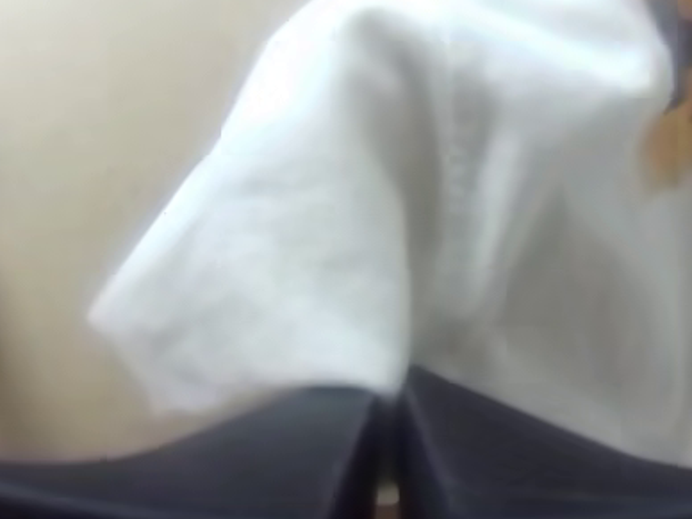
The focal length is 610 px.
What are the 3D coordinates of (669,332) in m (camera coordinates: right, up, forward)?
(0.081, -0.019, 0.138)

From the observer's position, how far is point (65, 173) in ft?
0.666

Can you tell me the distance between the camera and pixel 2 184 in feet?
0.684

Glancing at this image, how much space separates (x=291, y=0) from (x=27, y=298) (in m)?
0.141

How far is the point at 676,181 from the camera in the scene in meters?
0.146

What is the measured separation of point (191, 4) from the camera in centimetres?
20.2

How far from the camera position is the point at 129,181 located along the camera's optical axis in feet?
0.648

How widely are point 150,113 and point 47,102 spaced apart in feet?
0.161

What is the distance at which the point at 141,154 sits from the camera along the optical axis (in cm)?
19.8

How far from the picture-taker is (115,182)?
0.652 feet

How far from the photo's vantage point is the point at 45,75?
0.211 metres

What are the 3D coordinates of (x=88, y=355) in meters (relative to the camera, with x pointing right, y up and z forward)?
(-0.087, -0.033, 0.193)

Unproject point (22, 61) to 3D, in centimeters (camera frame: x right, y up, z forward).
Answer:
(-13.3, 7.7, 21.4)

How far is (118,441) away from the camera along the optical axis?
0.188 m
